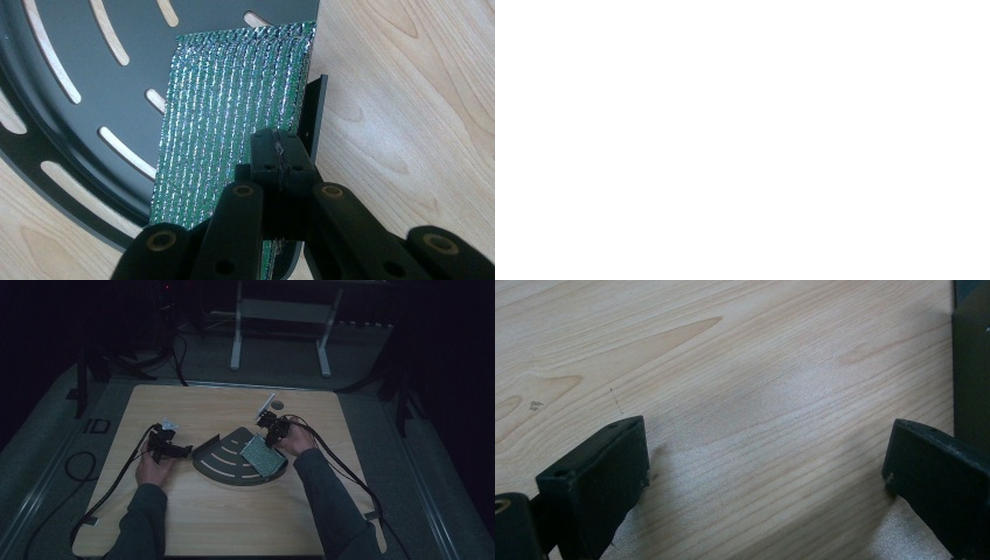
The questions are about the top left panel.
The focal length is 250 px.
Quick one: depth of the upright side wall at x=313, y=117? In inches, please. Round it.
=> 5
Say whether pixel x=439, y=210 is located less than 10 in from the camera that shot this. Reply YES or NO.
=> YES
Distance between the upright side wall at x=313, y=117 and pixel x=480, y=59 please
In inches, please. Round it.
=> 6
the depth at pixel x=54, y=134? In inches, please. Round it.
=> 7
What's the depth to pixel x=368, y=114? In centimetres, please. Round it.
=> 17
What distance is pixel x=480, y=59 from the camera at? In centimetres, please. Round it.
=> 17
